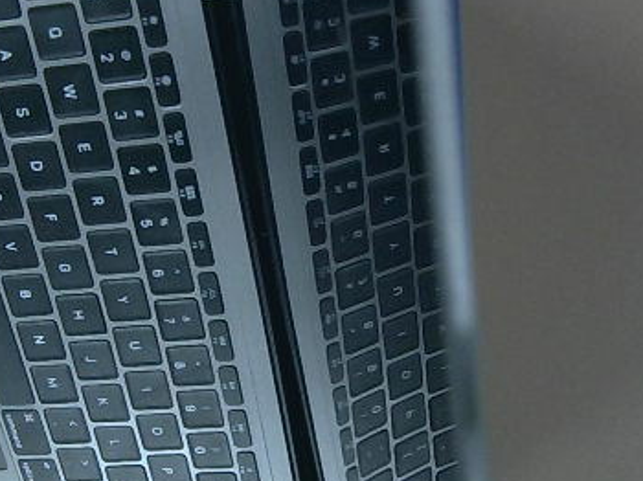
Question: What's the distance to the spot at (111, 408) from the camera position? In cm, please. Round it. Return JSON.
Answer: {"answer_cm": 34}

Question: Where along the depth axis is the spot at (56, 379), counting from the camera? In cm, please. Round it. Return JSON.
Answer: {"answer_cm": 33}

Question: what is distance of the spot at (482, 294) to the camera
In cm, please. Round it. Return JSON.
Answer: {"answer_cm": 30}

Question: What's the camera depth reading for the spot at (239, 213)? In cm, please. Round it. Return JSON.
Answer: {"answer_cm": 30}

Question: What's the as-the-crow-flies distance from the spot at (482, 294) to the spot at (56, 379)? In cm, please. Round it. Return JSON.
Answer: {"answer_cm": 17}

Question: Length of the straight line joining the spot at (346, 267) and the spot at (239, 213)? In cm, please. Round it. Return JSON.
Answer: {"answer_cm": 4}

